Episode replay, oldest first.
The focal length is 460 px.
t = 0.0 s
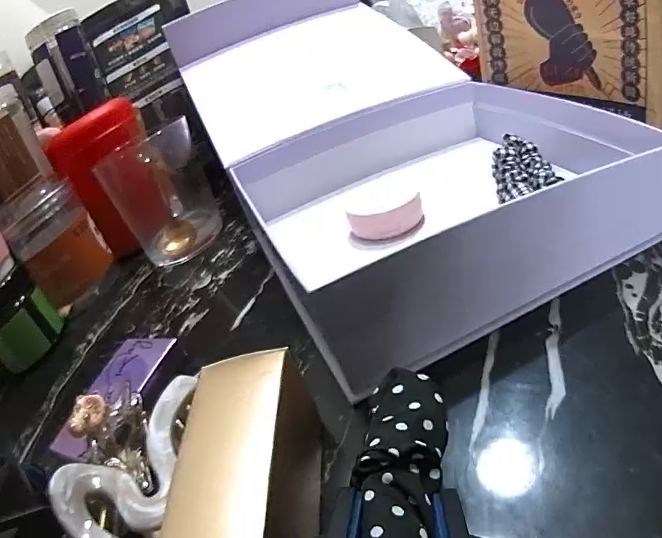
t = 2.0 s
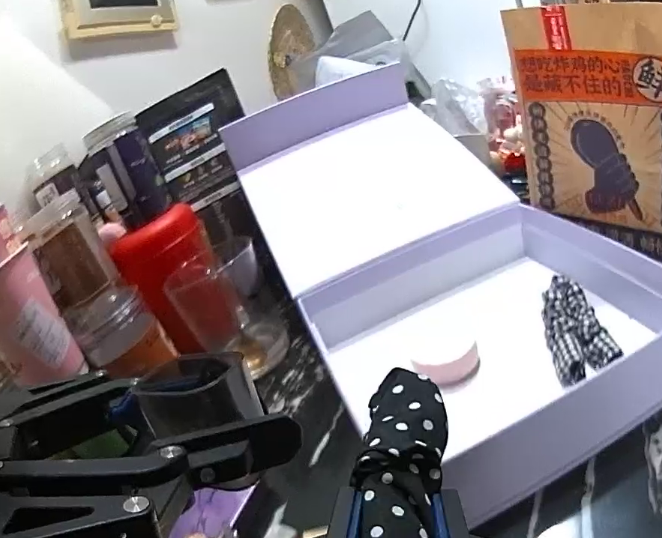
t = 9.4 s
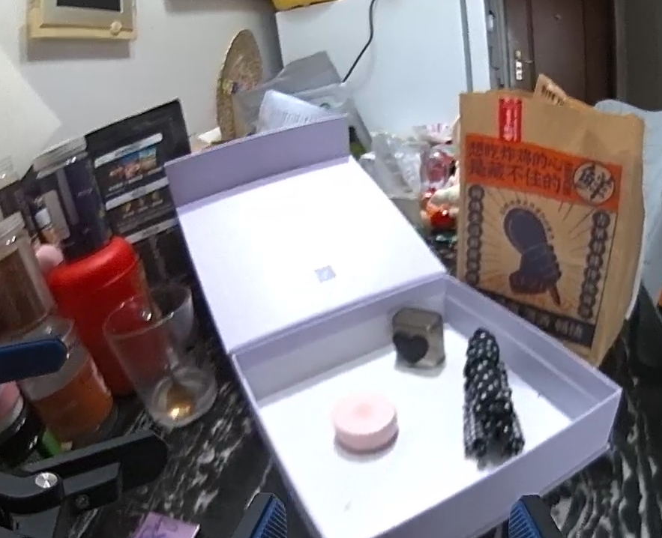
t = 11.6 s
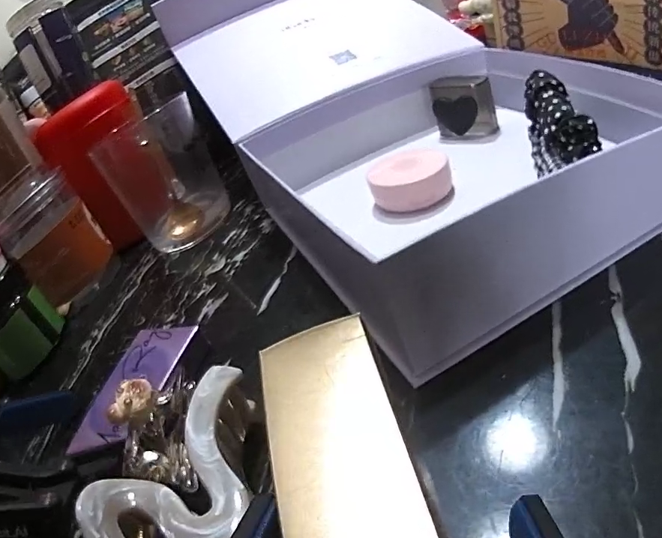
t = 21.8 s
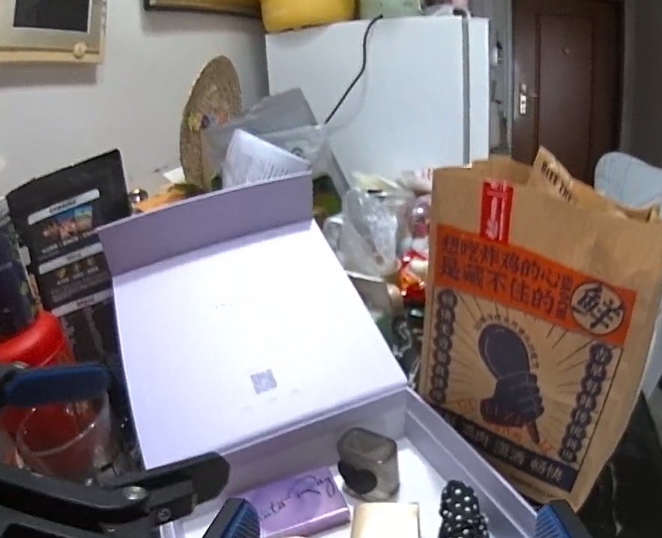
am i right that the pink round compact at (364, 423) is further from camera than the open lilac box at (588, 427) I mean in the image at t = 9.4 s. Yes.
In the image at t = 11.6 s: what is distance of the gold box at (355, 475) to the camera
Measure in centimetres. Its depth is about 10.0 cm.
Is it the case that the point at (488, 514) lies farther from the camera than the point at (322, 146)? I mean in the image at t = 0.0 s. No.
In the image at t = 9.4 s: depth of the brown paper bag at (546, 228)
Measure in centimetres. Roughly 35.5 cm from the viewpoint.
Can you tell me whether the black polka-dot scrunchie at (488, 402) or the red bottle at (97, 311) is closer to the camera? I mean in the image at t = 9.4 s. It looks like the black polka-dot scrunchie is nearer.
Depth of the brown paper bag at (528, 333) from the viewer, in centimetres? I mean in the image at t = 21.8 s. 27.5 cm or so.
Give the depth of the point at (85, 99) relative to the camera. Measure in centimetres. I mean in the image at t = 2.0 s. Roughly 54.5 cm from the viewpoint.
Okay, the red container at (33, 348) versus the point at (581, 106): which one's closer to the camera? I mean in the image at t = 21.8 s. The red container at (33, 348) is nearer the lens.
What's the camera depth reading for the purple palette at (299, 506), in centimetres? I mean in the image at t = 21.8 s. That's 30.9 cm.
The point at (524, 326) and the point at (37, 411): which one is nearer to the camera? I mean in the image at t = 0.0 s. The closer one is the point at (524, 326).
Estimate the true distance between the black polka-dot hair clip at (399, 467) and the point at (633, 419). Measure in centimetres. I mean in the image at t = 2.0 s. roughly 18.7 cm
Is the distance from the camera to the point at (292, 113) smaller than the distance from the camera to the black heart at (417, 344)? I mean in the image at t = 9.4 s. No.
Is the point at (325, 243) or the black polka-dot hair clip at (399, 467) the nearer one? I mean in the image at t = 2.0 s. The black polka-dot hair clip at (399, 467) is closest.
